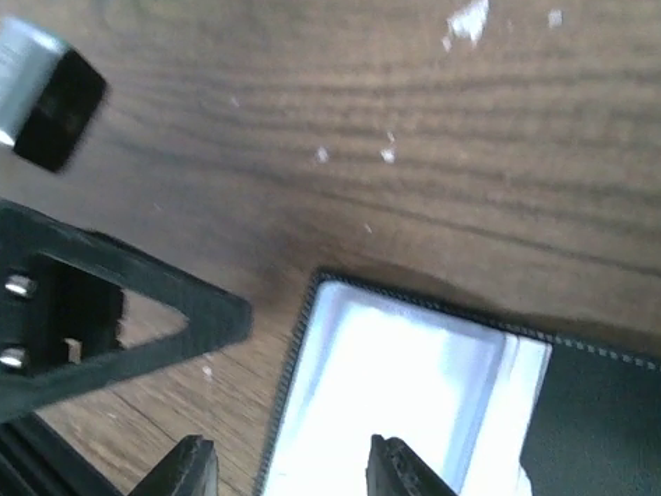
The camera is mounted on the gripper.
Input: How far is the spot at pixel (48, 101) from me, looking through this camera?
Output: 18.0 cm.
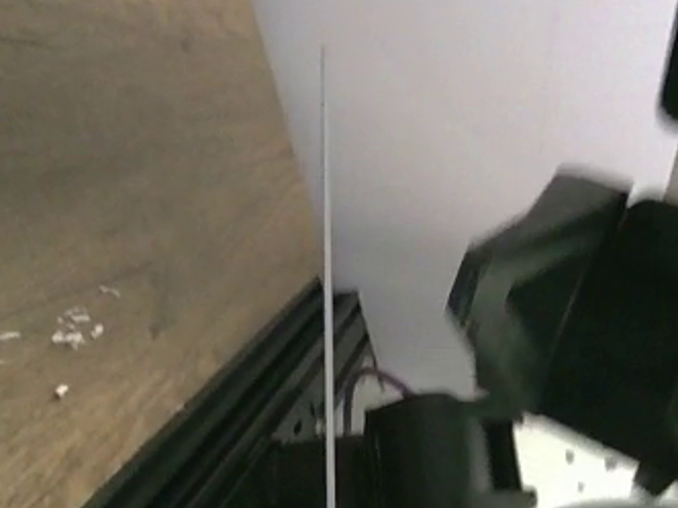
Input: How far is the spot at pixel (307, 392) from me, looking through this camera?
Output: 58.5 cm.
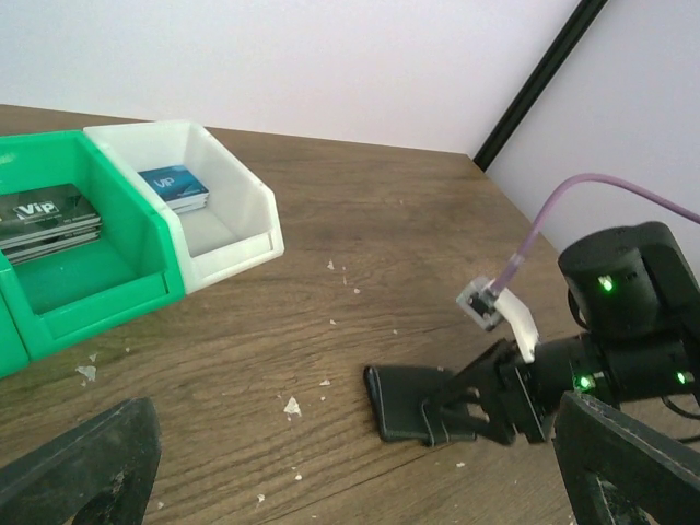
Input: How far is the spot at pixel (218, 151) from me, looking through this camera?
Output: 46.4 cm.
